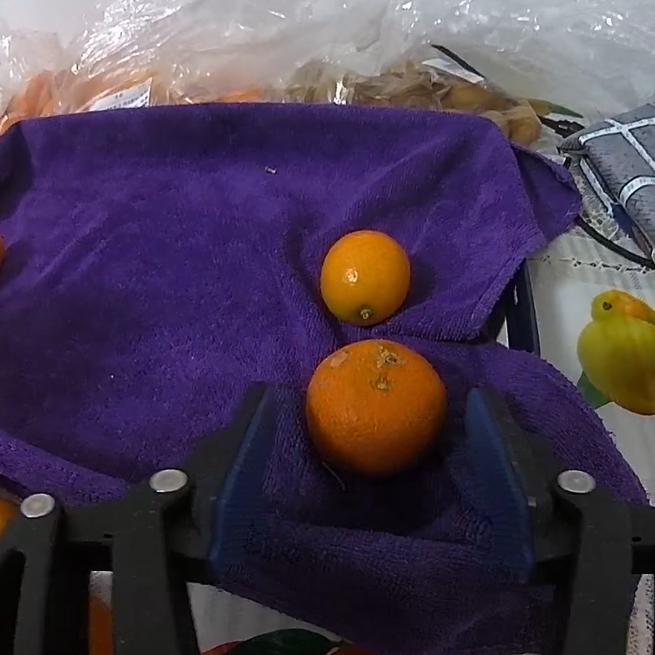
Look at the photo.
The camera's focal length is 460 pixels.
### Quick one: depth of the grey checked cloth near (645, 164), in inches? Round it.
8in

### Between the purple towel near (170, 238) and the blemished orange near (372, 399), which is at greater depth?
The purple towel

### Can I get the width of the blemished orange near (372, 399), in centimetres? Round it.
4cm

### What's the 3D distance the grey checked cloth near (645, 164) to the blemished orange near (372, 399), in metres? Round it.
0.18m

